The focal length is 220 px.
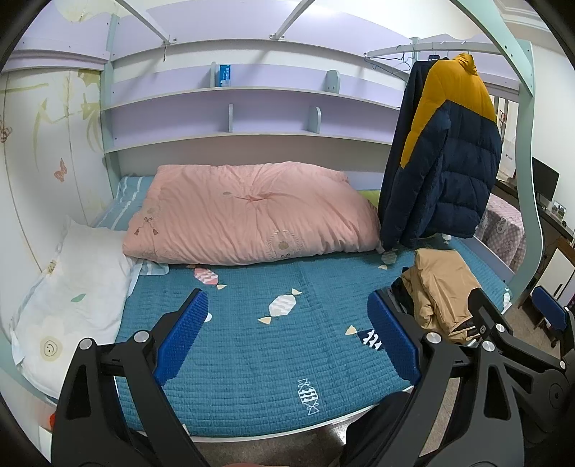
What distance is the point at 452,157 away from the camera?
0.590 meters

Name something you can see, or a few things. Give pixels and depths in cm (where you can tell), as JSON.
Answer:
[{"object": "pink duvet", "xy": [248, 212], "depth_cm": 73.6}, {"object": "white pillow", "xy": [72, 298]}, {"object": "folded tan garment", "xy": [438, 291], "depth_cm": 48.6}, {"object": "teal quilted bedspread", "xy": [273, 345], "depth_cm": 52.2}]

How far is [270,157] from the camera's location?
1.183 meters

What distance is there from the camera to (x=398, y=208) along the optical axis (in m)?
0.658

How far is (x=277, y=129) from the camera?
1116 millimetres

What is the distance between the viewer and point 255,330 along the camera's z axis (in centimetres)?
56.0

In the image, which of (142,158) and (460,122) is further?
(142,158)

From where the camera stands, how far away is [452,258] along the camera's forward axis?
0.557 meters

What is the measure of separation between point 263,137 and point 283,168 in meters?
0.323

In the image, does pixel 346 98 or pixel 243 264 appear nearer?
pixel 243 264

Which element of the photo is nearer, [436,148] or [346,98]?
[436,148]

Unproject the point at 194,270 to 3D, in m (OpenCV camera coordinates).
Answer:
(-0.325, 0.131, 0.733)

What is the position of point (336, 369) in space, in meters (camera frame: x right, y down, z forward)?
(0.125, 0.333, 0.462)

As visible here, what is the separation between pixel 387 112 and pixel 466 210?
2.656 feet

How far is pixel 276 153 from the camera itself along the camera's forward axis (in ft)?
3.858

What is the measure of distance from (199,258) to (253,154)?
69.7cm

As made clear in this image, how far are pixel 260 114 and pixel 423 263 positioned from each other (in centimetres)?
102.2

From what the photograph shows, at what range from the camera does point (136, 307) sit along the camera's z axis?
55.8 cm
